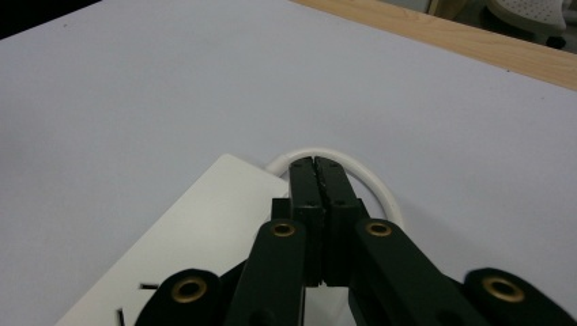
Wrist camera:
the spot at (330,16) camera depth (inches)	11.4
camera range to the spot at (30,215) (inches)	6.5
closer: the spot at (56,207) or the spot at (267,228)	spot at (267,228)
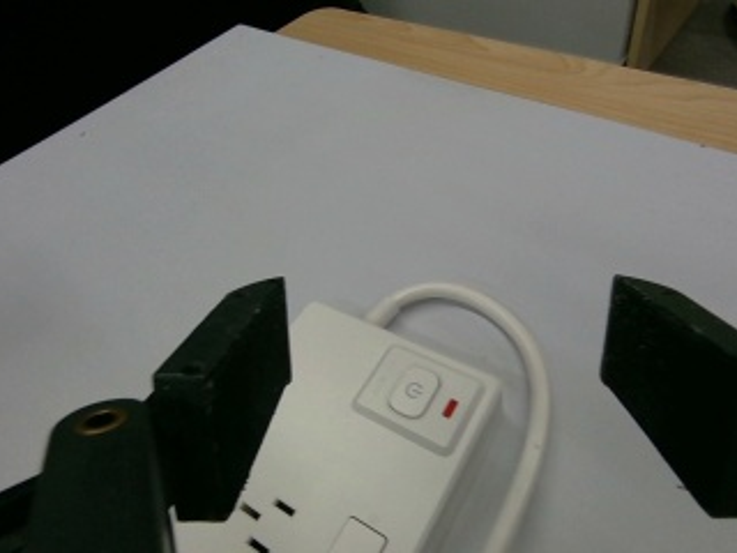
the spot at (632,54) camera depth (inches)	47.1
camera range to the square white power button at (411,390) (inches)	6.7
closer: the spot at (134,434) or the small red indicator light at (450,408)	spot at (134,434)
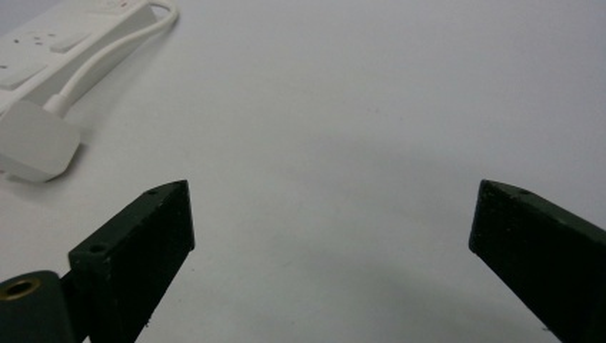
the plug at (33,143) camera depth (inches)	6.5
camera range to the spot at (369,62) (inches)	9.0
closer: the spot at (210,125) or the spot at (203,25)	spot at (210,125)
